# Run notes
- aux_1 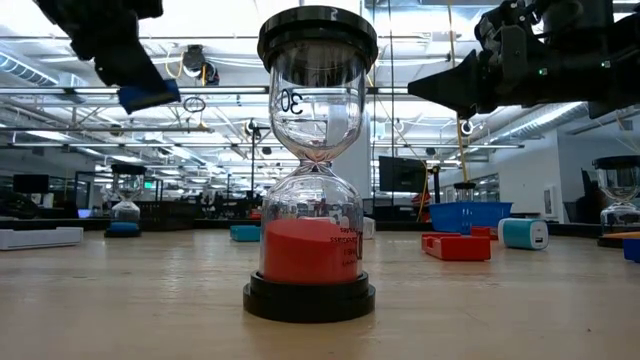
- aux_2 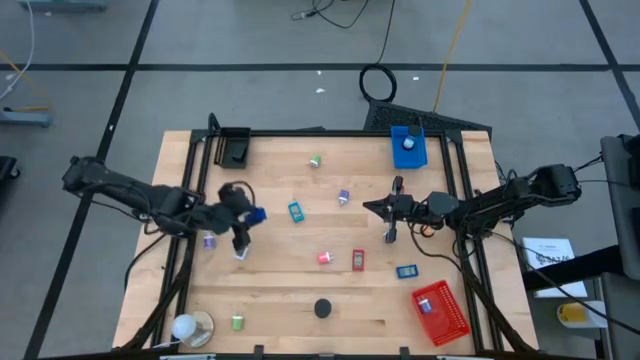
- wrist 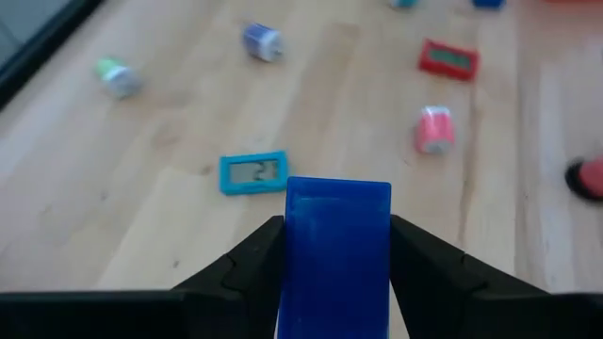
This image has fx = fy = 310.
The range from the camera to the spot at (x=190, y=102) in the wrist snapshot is thirty-three centimetres.
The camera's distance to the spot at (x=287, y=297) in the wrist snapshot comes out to nine centimetres.
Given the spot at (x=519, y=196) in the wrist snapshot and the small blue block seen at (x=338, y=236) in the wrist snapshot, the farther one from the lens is the spot at (x=519, y=196) in the wrist snapshot.
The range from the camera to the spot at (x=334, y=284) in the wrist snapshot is nine centimetres.
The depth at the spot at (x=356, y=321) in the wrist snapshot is nine centimetres.
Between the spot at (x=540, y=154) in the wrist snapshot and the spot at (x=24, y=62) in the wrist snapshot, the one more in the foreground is the spot at (x=540, y=154) in the wrist snapshot.
